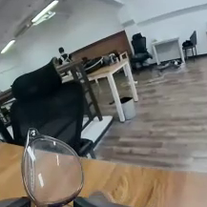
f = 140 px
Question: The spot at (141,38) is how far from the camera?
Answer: about 4.34 m

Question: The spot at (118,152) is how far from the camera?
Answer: about 1.47 m

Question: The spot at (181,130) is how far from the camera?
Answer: about 1.53 m

